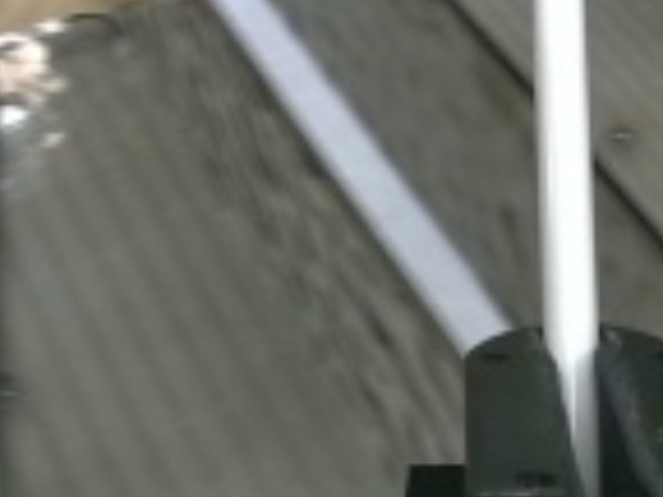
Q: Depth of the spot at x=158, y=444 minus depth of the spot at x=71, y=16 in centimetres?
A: -9.6 cm
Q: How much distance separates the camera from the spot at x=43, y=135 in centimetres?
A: 32.2 cm
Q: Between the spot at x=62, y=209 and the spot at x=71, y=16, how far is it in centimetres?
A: 8.1 cm
